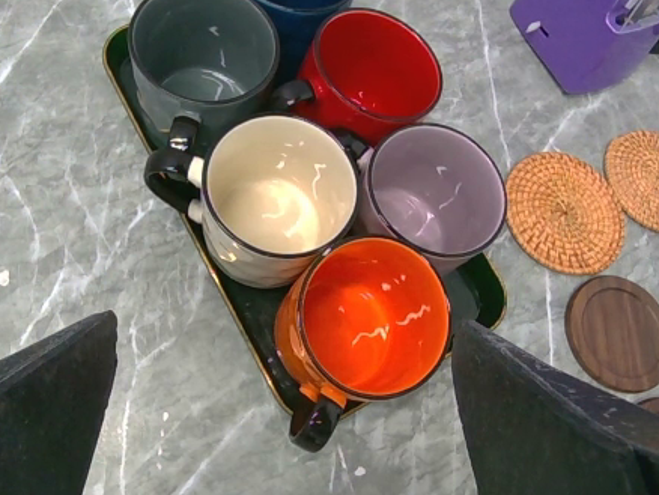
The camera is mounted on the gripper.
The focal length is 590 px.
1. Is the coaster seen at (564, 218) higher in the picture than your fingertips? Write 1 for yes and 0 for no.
1
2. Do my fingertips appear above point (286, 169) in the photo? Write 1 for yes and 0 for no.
0
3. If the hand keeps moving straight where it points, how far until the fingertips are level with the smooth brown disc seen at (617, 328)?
16.4 centimetres
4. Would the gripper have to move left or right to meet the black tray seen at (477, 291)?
Right
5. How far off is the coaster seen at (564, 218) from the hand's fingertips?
38.7 centimetres
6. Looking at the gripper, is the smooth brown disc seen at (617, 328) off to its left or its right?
Right
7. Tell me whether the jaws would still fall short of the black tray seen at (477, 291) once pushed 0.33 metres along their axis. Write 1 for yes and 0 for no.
0
